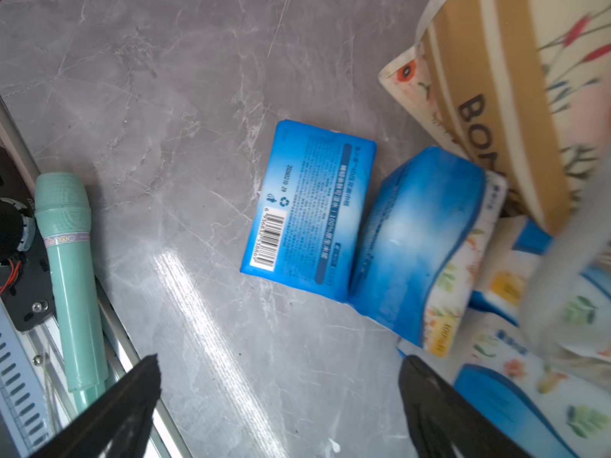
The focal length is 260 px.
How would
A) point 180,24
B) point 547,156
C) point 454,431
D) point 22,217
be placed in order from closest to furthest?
point 454,431, point 547,156, point 22,217, point 180,24

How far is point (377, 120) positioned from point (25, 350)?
0.45m

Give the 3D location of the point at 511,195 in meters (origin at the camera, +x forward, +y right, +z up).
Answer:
(0.208, 0.153, 0.023)

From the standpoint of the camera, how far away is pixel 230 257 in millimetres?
271

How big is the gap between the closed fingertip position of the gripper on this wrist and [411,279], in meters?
0.13

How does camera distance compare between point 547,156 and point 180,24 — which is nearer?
point 547,156

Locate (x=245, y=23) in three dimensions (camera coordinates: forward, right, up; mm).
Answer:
(307, -75, 236)

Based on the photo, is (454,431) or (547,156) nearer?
(454,431)

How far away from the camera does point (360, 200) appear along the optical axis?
21.7 centimetres

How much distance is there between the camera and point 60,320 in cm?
22.3

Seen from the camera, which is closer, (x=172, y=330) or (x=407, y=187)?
(x=407, y=187)

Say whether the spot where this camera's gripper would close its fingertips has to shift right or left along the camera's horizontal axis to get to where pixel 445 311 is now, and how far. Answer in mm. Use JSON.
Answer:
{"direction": "right", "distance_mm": 104}

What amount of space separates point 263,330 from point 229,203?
13.2 centimetres

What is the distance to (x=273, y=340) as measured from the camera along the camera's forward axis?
26.4cm

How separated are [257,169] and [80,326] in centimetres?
22.7

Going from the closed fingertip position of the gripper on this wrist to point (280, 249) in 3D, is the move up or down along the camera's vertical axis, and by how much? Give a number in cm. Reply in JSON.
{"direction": "up", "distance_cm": 3.4}

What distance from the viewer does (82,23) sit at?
0.964 ft

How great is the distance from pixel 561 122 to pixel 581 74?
0.88 inches

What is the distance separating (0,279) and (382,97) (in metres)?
0.46

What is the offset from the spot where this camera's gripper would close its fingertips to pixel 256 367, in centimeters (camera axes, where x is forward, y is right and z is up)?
(16.4, -4.2, -8.2)

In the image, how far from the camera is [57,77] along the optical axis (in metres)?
0.28

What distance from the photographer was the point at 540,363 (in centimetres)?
18.8

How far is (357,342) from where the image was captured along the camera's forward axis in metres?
0.27

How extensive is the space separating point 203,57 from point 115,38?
0.379ft

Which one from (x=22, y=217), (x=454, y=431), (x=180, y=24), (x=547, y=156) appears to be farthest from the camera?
(x=180, y=24)

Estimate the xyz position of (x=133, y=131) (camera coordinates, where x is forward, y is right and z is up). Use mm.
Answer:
(281, -203, 107)

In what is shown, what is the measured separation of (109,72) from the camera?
28.8cm
